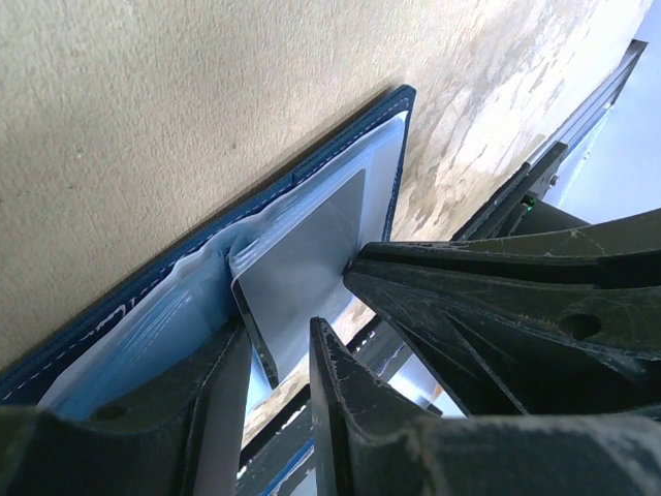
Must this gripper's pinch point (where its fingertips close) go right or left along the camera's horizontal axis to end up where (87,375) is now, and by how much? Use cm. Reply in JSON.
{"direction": "left", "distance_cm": 3.9}

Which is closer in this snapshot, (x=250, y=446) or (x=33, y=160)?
(x=33, y=160)

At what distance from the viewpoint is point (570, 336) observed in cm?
12.0

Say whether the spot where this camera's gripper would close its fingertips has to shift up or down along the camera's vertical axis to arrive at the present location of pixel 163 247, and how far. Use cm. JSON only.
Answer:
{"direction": "up", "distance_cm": 2.6}

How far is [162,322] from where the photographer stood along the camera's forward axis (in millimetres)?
112

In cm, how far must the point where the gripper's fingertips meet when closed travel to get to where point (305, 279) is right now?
1.9

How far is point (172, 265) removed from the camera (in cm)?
10.8

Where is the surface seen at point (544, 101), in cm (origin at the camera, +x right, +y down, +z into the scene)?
(15.3, -10.5, 32.8)

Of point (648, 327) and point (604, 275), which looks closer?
point (648, 327)

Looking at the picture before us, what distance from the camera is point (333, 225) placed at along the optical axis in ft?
0.499

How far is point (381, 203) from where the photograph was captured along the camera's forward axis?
17.3 centimetres

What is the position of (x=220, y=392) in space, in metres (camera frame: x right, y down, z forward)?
(-0.022, 0.029, 0.087)

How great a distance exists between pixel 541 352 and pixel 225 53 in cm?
12.7

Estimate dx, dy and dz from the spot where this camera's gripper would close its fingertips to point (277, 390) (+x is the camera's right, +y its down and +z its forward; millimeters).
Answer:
(-9, 44, 67)

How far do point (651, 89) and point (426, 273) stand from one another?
55.6 centimetres

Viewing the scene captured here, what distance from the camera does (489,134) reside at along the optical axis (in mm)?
263

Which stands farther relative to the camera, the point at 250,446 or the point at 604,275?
the point at 250,446

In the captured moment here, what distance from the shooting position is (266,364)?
16.7 cm

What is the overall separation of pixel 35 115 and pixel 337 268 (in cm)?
11.7

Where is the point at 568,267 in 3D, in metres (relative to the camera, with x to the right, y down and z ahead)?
(0.070, 0.006, 0.135)

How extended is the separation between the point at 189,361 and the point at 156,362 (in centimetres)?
2.3

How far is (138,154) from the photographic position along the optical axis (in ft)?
0.284

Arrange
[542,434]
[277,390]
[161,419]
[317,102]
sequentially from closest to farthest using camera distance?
[542,434], [161,419], [317,102], [277,390]

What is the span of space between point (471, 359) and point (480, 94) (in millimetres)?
128

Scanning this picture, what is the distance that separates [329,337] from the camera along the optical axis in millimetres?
120

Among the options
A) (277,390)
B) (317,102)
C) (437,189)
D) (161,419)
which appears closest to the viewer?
(161,419)

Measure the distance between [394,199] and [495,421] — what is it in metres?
0.153
